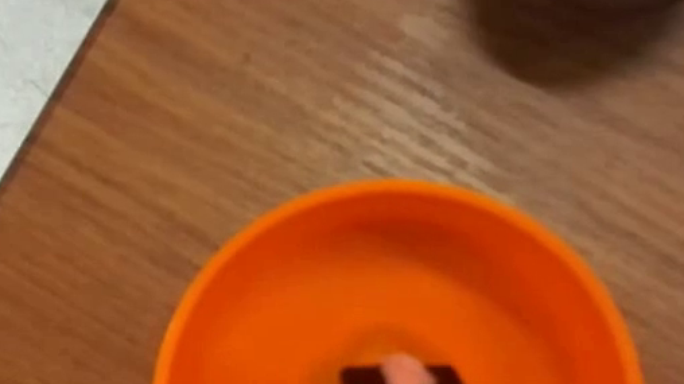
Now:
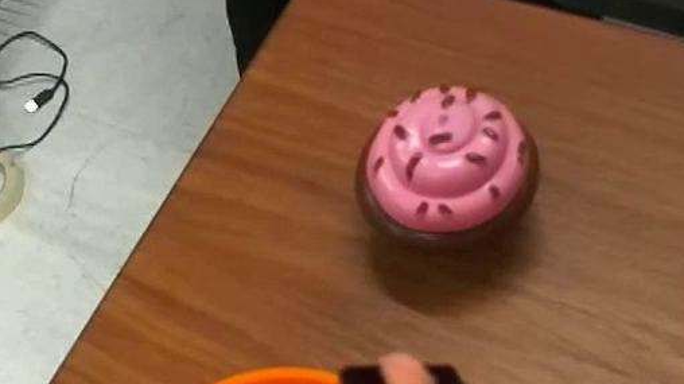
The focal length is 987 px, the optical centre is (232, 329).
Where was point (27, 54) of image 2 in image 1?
out of view
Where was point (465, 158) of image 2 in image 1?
out of view
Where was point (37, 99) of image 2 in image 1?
out of view
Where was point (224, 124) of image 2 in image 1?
out of view
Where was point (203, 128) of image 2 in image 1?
out of view
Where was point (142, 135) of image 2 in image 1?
out of view
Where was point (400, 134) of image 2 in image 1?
out of view
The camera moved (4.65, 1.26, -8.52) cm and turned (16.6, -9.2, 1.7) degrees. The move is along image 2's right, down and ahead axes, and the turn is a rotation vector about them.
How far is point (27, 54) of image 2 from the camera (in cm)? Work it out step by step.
Match in image 1: out of view, so can't triangulate
Depth by eye ~ 142.1 cm
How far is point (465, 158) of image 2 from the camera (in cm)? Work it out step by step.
Match in image 1: out of view, so can't triangulate
Depth by eye ~ 25.9 cm
